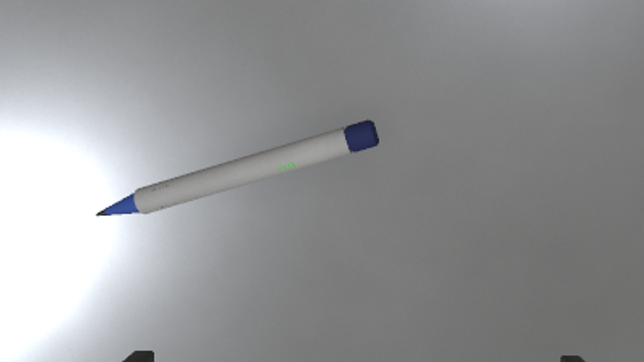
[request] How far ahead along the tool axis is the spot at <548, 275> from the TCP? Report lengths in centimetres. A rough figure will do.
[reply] 3 cm
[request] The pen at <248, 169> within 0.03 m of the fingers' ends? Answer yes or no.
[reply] no
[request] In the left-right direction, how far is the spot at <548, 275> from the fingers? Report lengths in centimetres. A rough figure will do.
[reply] 6 cm right
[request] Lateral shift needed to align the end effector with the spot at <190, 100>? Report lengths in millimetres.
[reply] 50 mm left
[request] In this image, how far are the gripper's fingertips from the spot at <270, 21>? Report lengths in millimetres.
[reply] 95 mm
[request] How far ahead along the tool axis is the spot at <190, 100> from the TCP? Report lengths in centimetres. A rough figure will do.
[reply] 3 cm
